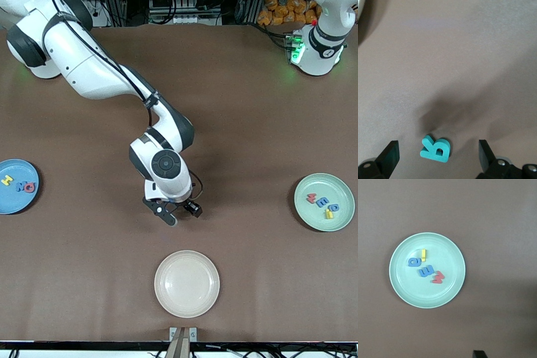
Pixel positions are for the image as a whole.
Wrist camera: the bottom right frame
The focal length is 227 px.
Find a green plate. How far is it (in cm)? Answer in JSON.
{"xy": [413, 285], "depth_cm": 61.5}
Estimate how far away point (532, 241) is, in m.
0.62
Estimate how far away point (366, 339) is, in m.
0.64
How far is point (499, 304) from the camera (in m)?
0.64
